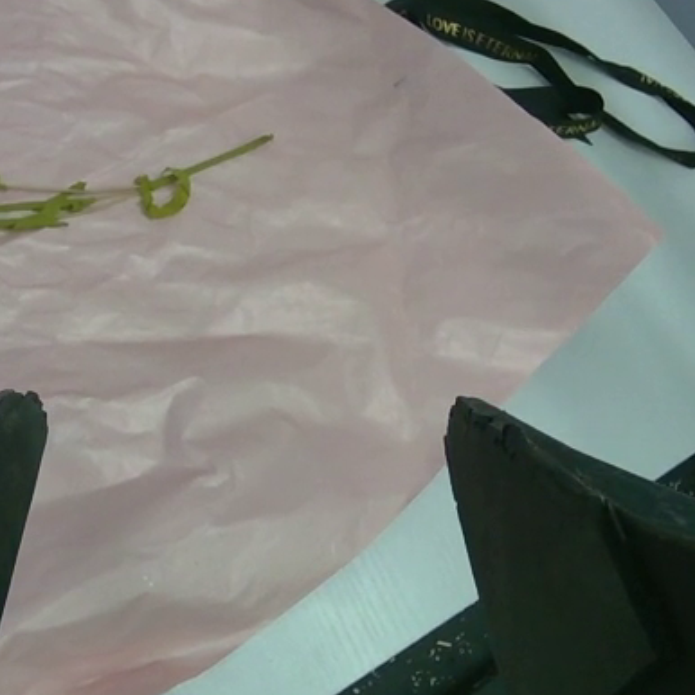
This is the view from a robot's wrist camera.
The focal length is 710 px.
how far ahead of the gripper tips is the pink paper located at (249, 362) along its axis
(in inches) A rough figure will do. 6
